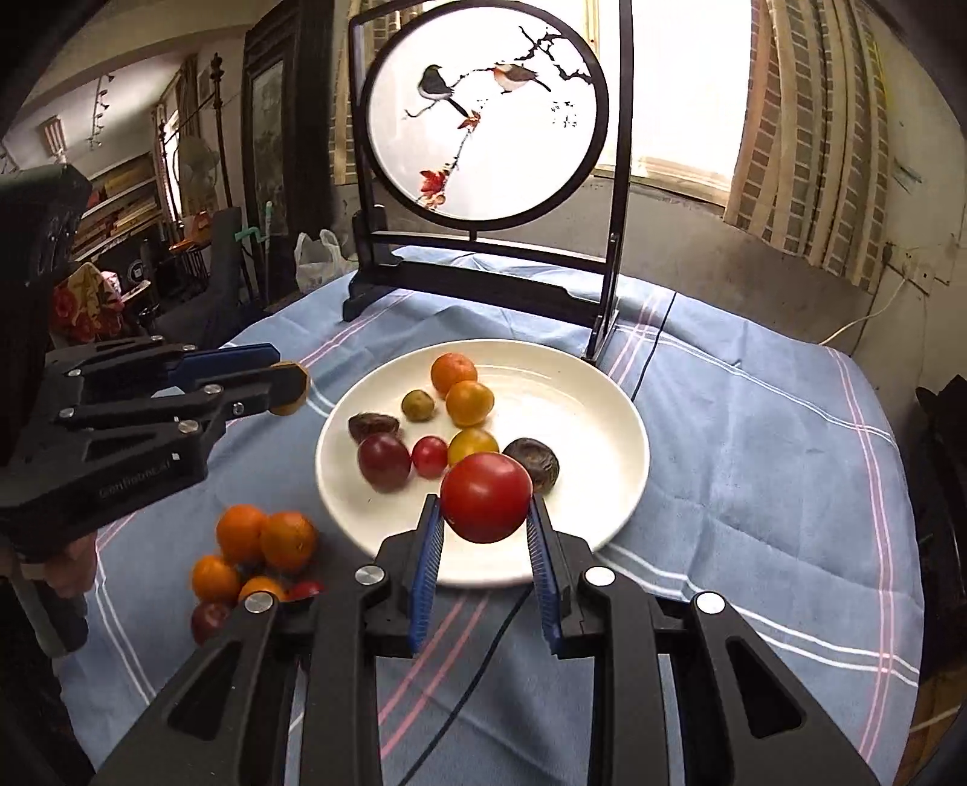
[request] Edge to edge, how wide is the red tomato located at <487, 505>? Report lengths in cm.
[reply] 2.9 cm
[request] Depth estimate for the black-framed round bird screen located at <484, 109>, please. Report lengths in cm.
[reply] 30.3 cm
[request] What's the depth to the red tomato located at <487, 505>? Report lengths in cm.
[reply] 11.1 cm
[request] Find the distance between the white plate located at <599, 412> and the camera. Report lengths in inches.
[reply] 12.3 in
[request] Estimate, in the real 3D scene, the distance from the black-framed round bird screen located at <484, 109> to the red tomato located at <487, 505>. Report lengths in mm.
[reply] 401 mm
